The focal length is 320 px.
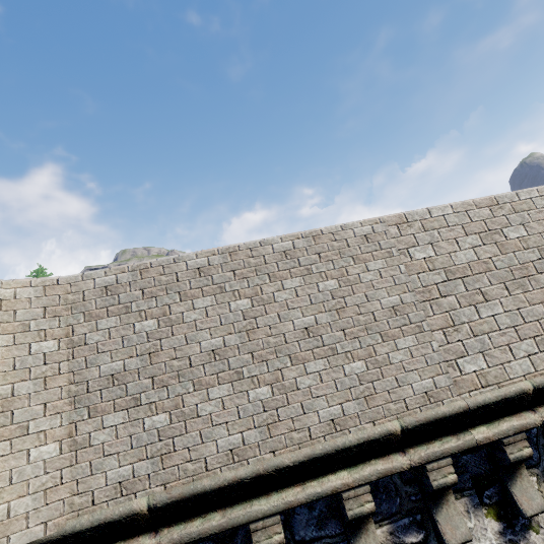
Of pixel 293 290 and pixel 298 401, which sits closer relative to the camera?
pixel 298 401

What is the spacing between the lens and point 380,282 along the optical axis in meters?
4.29

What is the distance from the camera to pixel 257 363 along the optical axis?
3802 mm

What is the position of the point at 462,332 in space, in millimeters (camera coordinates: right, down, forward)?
(2383, 749, 4195)

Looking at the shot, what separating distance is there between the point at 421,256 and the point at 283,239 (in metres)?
1.90

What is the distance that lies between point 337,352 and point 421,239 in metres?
2.03

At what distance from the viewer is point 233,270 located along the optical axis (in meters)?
4.13

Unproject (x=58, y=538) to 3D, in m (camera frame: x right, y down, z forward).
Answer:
(-1.97, 2.45, 3.10)

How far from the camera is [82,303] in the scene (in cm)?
379

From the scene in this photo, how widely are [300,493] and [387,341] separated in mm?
1900

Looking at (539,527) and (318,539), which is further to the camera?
(539,527)

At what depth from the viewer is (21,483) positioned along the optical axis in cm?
310

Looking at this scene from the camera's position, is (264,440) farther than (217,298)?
No

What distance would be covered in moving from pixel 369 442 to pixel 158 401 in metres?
2.32

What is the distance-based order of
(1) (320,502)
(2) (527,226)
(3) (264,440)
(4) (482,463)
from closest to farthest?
1. (3) (264,440)
2. (1) (320,502)
3. (4) (482,463)
4. (2) (527,226)

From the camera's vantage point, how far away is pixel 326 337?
399 cm

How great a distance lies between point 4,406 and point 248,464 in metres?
2.49

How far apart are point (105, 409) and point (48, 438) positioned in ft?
1.80

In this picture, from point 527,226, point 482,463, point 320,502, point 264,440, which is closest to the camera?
point 264,440

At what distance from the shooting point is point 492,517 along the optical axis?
4.04 metres

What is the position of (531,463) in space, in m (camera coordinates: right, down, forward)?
(3.21, 2.36, 4.27)

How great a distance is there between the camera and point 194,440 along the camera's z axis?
3488 mm

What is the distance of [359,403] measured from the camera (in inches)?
149
